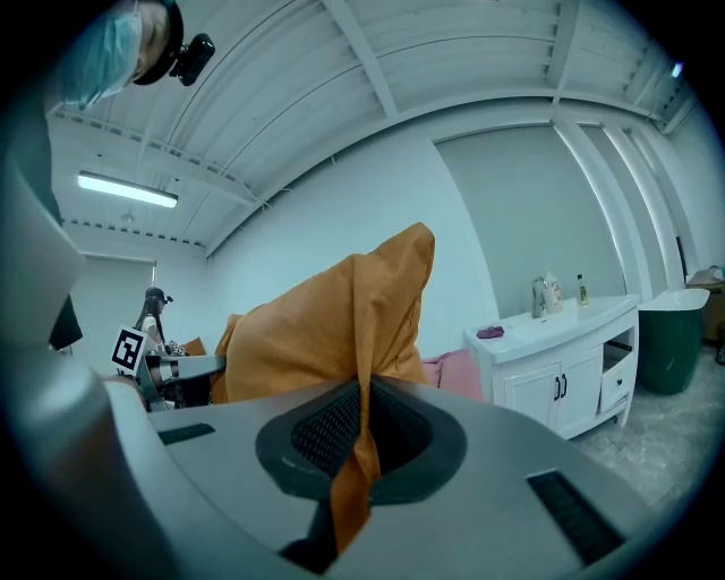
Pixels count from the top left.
Prompt: hey which is further back, the spot at <354, 137> or the spot at <255, 221>
(A) the spot at <255, 221> (B) the spot at <354, 137>
Response: (A)

Prompt: hey which is further back, the spot at <250, 199> or the spot at <462, 247>
(A) the spot at <462, 247> (B) the spot at <250, 199>
Response: (B)

Prompt: hey which is further back, the spot at <521, 248> or the spot at <290, 182>
(A) the spot at <521, 248> (B) the spot at <290, 182>
Response: (B)

Prompt: Need depth of the spot at <433, 148> from the camera.
(A) 2.0 feet (B) 4.0 feet
Response: (B)

Prompt: Between the spot at <290, 182> and the spot at <521, 248>, how far is it?
(A) 3.5 feet (B) 8.3 feet (C) 5.4 feet (D) 2.3 feet
Response: (B)

Prompt: Give me the direct distance from the spot at <250, 199> to the spot at <255, 221>.
(A) 0.6 feet (B) 1.2 feet (C) 0.3 feet (D) 0.2 feet
Response: (B)

